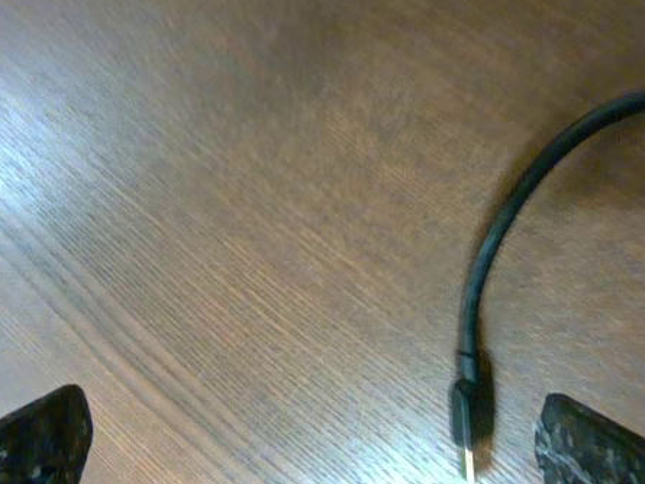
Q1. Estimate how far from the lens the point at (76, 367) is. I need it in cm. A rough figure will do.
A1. 20

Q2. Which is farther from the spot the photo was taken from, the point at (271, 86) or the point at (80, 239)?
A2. point at (80, 239)

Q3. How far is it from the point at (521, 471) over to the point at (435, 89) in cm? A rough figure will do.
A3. 12

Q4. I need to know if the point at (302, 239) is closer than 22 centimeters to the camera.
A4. Yes

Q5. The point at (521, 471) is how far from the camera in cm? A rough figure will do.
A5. 15

